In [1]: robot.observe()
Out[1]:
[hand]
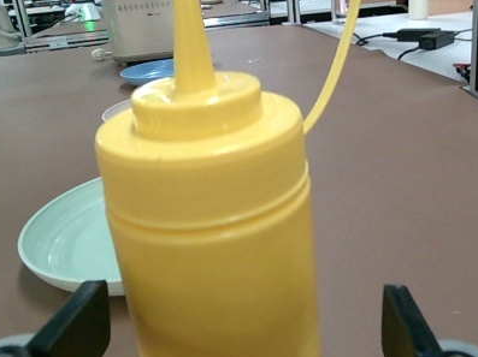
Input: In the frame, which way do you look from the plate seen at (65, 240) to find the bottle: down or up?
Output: Up.
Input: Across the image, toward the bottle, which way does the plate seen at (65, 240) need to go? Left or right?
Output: Right.
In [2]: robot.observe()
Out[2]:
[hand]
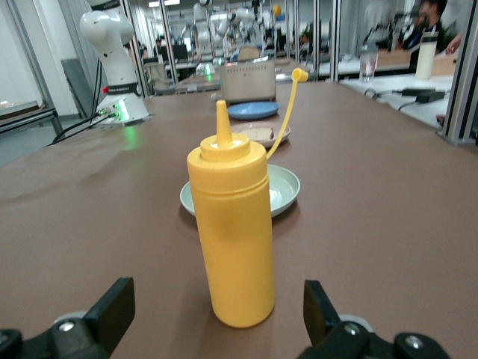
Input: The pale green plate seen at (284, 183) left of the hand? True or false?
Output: False.
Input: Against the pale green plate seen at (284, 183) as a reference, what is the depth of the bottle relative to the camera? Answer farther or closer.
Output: Closer.
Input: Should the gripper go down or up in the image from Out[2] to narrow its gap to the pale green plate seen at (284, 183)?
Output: Up.
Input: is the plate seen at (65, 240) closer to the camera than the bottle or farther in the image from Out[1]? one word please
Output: Farther.
